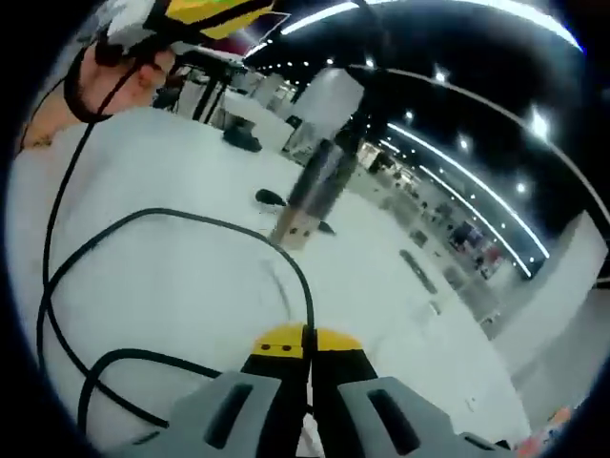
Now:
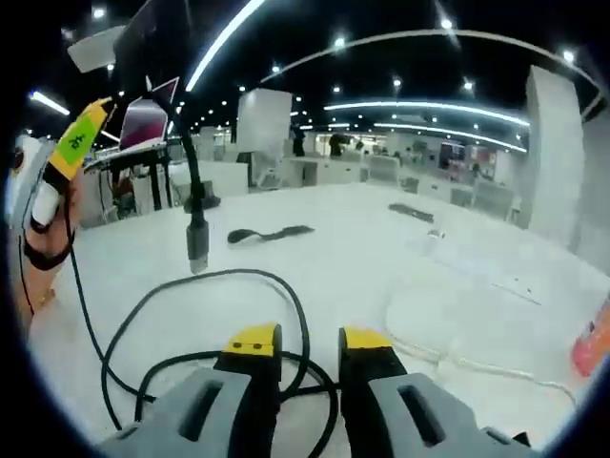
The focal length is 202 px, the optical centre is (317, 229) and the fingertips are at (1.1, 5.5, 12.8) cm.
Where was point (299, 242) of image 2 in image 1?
[321, 240]
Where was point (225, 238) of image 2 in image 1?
[253, 192]
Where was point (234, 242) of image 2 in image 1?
[263, 203]
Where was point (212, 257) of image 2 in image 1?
[234, 204]
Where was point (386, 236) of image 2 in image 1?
[392, 280]
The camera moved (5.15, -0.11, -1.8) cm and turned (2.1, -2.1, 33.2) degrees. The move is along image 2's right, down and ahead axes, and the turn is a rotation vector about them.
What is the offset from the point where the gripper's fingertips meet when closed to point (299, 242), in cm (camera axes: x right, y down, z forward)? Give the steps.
In image 1: (321, 240)
Lens distortion: small
Corrected for the turn = (321, 240) rotated by (-2.1, 2.1, -33.2) degrees = (336, 241)
Parallax in x = 336 - 299 = 37 px
Pixels from centre = 336 - 317 = 19 px
Depth = (focal length · move right - pixels from centre · move ahead) / parallax = (202 · 5.15 - 19 · (-1.8)) / 37 = (1040.3 - (-34.2)) / 37 = 1074.5 / 37 = 29.0 cm
Right of the camera = (x - centre x) · depth / focal length = (299 - 317) · 29.0 / 202 = -2.6 cm
Down from the camera = (y - centre y) · depth / focal length = (242 - 229) · 29.0 / 202 = 1.9 cm
Offset = (right, down, depth) - fingertips = (-2.6, 1.9, 29.0) - (1.1, 5.5, 12.8) = (-3.7, -3.6, 16.2) cm
Between the fingers? no
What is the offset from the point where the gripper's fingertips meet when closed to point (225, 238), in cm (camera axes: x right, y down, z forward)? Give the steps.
In image 1: (253, 192)
Lens distortion: too large to triangulate
Depth by eye ≈ 29.1 cm
Right of the camera ≈ -14.3 cm
Down from the camera ≈ 1.3 cm
Offset = (right, down, depth) - fingertips = (-14.3, 1.3, 29.1) - (1.1, 5.5, 12.8) = (-15.4, -4.2, 16.3) cm
Between the fingers? no
